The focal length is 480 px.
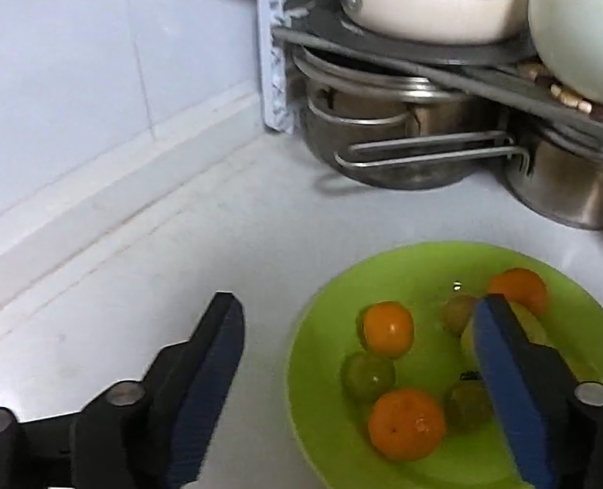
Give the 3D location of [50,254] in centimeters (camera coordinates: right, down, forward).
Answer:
(-20.8, 1.4, 35.6)

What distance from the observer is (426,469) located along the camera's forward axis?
23.8cm

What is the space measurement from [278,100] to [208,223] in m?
0.152

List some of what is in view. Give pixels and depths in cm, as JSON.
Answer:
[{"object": "white bench", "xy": [56, 337], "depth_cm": 31.7}]

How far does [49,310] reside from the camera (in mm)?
336

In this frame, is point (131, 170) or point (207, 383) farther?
point (131, 170)

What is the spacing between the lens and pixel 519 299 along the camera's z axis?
0.912 feet

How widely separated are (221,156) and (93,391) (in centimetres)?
26.6

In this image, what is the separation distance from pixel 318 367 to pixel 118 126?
0.258m

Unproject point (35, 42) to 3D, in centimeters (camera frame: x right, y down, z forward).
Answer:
(-19.7, -13.6, 28.1)

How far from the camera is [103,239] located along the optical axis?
0.391 meters

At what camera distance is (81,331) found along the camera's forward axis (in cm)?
32.3

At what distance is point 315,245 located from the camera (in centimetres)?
38.0

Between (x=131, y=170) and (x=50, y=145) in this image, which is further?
(x=131, y=170)

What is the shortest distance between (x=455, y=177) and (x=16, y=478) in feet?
1.380

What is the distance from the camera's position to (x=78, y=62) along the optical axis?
31.7 cm

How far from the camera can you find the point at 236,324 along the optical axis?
11.6 centimetres
